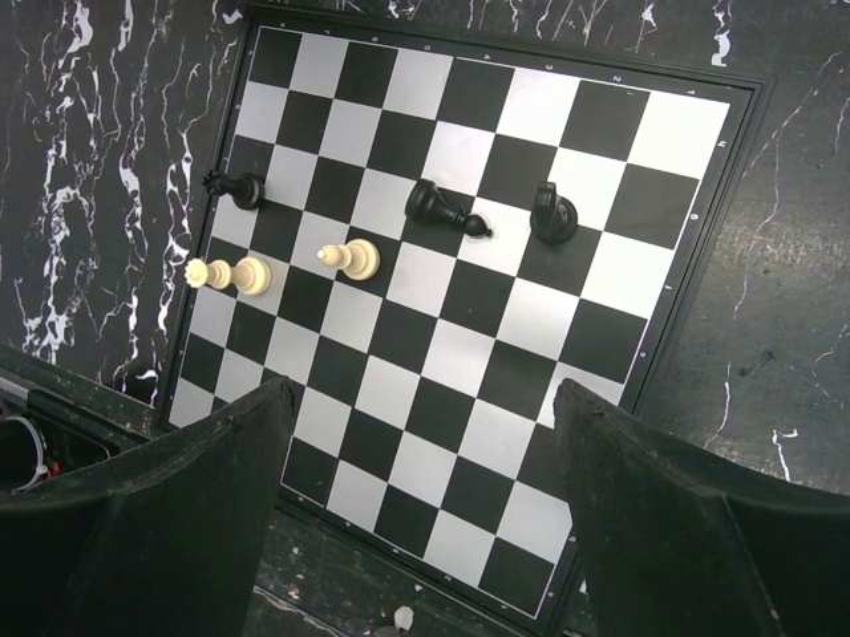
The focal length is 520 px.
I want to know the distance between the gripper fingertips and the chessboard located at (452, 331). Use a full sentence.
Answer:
Right now, the chessboard is 15.1 centimeters from the gripper tips.
